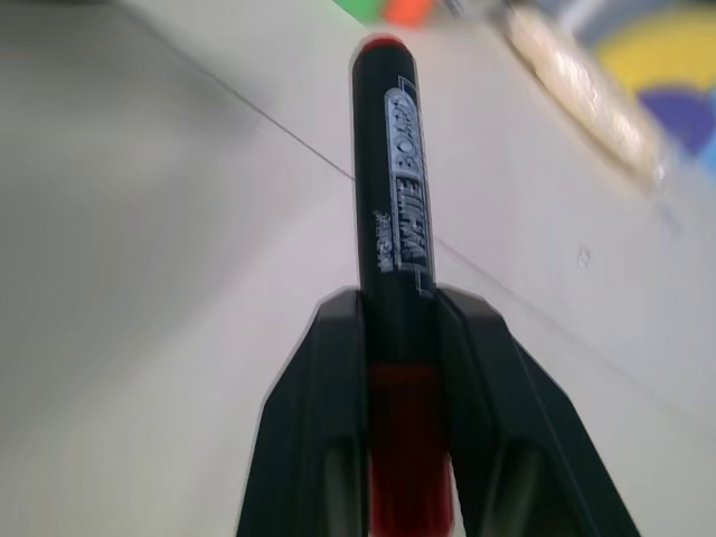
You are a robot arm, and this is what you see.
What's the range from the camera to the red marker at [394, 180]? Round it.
9 cm.
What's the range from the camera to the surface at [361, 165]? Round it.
10 cm.
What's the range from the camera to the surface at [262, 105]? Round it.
25 cm.
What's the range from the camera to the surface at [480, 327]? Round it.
7 cm.
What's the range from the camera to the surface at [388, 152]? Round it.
10 cm.
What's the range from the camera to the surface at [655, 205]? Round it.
42 cm.
